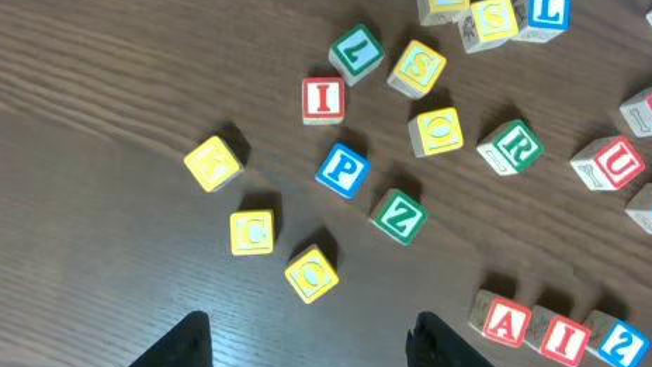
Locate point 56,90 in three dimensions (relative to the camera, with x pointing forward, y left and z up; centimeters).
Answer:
(34.9, 21.3, 7.3)

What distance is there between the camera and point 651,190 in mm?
362

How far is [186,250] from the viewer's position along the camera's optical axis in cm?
35.3

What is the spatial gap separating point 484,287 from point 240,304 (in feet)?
0.630

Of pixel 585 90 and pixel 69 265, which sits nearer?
pixel 69 265

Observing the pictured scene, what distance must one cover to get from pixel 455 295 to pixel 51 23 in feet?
1.270

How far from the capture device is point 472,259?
0.366 meters

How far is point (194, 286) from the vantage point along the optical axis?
353 mm

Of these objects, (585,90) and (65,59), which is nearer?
(65,59)

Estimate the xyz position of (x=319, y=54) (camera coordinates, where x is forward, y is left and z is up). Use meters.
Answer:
(0.362, 0.005, 0.103)

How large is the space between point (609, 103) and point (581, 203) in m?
0.084

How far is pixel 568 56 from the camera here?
0.373m

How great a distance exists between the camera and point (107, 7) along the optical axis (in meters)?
0.353

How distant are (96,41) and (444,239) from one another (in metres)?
0.318

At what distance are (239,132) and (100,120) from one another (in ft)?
0.362

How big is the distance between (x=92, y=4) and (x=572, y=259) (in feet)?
1.421

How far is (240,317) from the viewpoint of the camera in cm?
35.5

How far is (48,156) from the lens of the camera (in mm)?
348

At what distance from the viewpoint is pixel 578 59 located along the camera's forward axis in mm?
373

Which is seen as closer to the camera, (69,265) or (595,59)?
(69,265)

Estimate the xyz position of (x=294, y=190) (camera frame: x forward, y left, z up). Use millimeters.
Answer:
(359, 25, -5)
